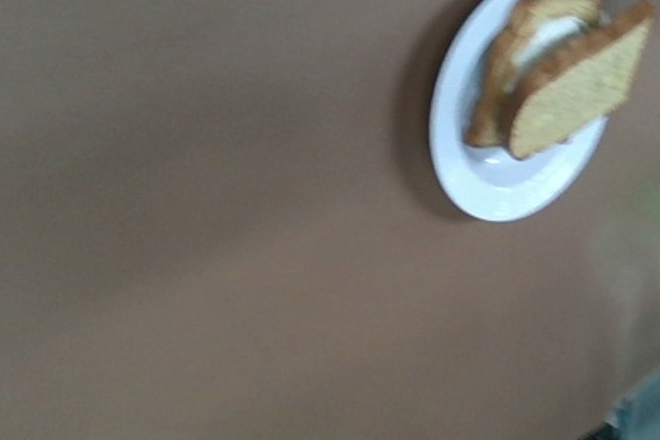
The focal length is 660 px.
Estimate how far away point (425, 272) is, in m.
0.63
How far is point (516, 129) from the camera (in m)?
0.53
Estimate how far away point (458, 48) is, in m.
0.51
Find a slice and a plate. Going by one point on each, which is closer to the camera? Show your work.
Slice: at (581, 82), depth ≈ 53.5 cm
Plate: at (494, 187), depth ≈ 60.5 cm
Depths: 53.5 < 60.5
Closer to the camera: slice
